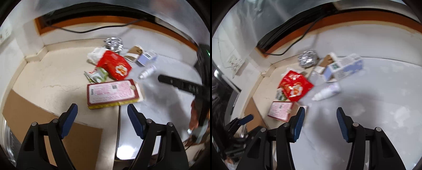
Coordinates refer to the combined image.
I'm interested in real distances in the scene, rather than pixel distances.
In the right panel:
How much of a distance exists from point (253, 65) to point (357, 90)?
0.82 m

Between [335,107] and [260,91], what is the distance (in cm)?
52.3

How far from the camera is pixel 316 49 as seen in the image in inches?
13.24

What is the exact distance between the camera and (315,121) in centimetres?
19.2

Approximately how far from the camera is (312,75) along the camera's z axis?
0.29 metres

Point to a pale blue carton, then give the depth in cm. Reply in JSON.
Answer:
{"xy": [343, 69], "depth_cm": 20.7}

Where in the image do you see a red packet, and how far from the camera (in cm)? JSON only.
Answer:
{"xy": [294, 86], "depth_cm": 24.8}

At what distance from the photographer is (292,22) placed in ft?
0.80

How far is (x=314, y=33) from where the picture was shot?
0.888 ft

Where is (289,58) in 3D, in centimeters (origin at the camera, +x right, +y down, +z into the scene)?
(-19.0, -18.9, 44.9)

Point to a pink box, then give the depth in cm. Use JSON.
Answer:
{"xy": [280, 110], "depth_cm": 22.3}

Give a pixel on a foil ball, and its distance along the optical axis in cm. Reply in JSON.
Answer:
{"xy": [307, 60], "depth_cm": 31.9}

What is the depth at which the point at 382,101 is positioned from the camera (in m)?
0.14

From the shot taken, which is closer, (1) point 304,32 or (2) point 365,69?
(2) point 365,69

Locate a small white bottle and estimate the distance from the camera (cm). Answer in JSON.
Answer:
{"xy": [327, 91], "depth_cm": 20.9}

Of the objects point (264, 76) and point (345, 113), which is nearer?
point (345, 113)

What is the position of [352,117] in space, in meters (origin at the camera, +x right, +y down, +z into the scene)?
(0.070, 0.061, 0.160)

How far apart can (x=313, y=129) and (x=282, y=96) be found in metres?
0.15

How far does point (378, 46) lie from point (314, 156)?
1.275ft

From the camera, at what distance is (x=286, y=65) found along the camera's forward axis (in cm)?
46.7

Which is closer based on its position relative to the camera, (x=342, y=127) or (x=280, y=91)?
(x=342, y=127)

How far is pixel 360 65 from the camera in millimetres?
207
